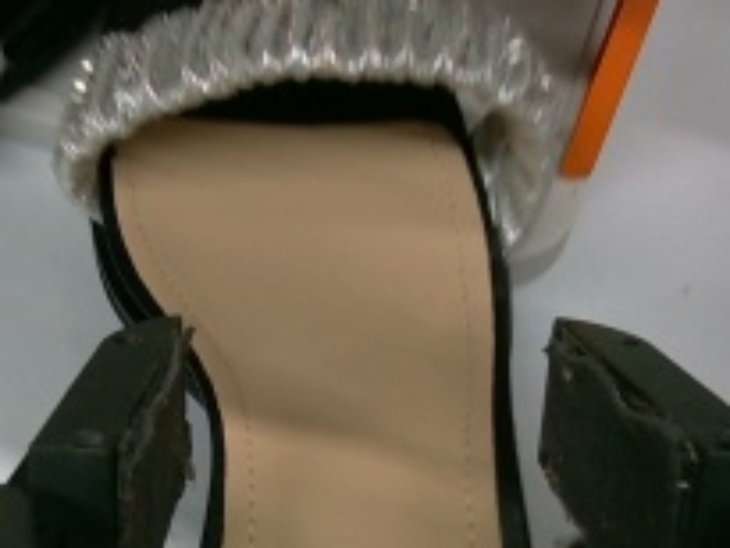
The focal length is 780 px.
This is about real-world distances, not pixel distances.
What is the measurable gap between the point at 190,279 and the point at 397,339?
4.1 centimetres

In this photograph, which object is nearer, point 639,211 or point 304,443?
point 304,443

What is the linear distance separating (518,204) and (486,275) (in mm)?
33

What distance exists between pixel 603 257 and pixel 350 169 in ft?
0.22

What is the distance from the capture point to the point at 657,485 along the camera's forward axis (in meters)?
0.07

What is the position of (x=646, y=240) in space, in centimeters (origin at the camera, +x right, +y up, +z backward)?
(6.8, 0.8, -19.5)

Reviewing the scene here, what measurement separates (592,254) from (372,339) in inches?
3.01

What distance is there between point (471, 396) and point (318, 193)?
61mm

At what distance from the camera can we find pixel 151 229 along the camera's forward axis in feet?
0.52

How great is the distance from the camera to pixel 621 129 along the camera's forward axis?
214 millimetres

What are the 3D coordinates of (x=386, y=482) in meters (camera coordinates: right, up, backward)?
(0.003, -0.027, -0.101)

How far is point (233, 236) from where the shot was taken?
0.15m

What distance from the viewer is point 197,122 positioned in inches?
6.79

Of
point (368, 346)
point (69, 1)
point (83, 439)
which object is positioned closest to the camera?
point (83, 439)

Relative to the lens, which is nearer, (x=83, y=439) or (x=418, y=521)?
(x=83, y=439)

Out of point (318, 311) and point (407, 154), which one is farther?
point (407, 154)

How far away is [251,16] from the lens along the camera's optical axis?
0.15 m

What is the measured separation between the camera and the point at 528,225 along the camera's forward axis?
178 millimetres

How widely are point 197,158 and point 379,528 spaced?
0.10 metres

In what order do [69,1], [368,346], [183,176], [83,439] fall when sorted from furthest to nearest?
[69,1], [183,176], [368,346], [83,439]

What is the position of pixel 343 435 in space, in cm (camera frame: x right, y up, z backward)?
(-0.3, -2.3, -11.0)

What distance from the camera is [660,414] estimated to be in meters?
0.08

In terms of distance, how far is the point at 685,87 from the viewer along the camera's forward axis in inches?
8.81
